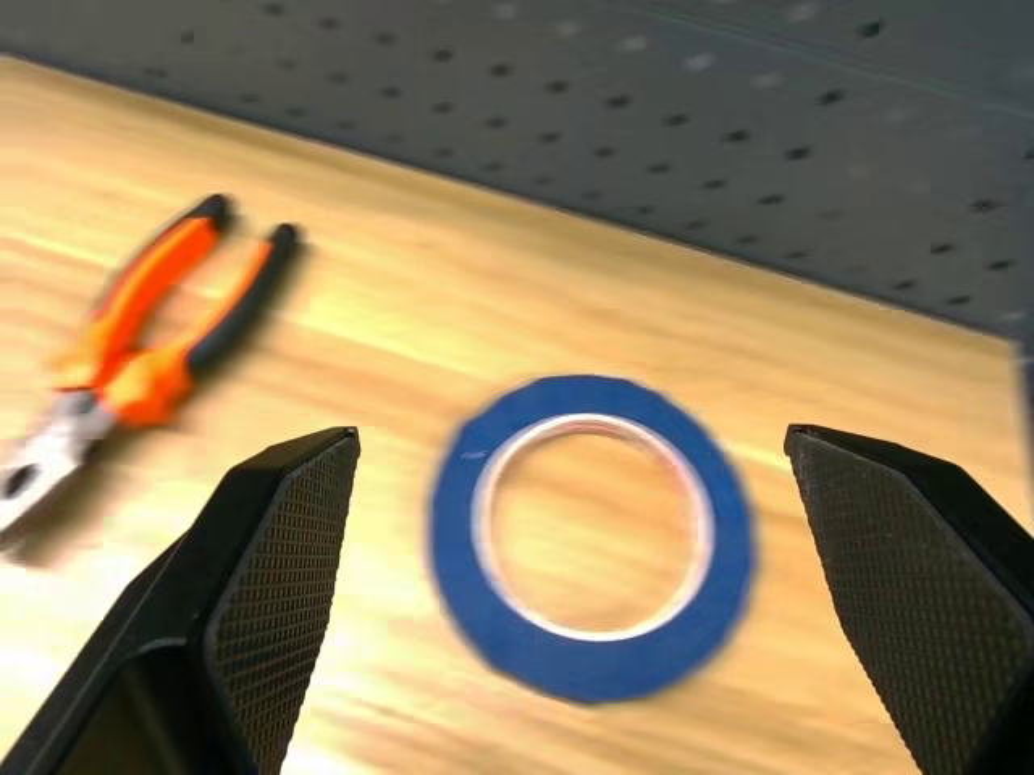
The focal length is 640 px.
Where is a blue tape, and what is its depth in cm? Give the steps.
Location: (572, 666)
Edges: (516, 390), (664, 686)
Size in pixels = √((664 − 516)² + (686 − 390)²) = 331 px
True size ≈ 11.1 cm
Depth = focal length × true size ÷ size in pixels = 640 × 11.1 ÷ 331 = 21.5 cm
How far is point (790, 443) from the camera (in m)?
0.104
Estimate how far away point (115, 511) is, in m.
0.201
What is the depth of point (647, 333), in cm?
26.3
